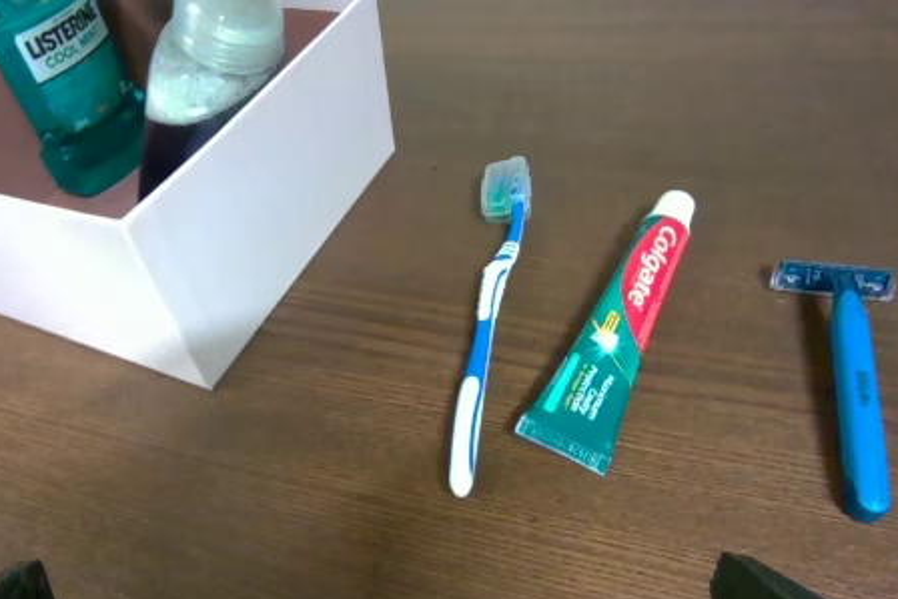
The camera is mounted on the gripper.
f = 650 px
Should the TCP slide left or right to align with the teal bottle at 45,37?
left
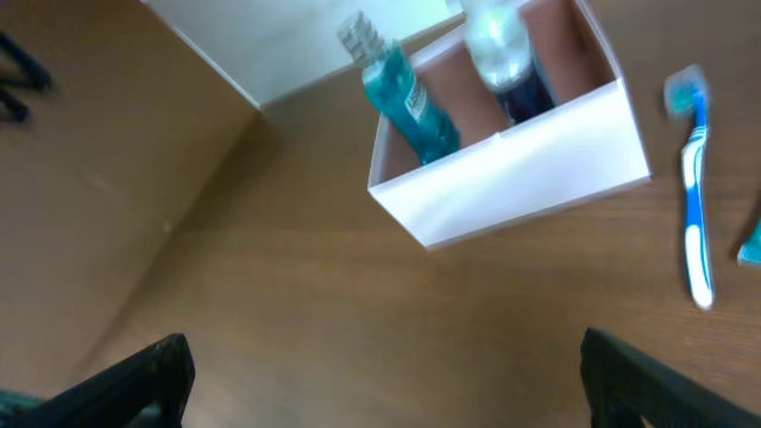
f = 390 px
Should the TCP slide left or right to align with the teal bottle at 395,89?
right
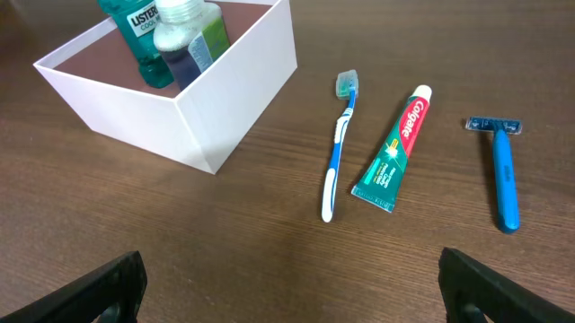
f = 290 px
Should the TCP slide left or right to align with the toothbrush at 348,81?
right
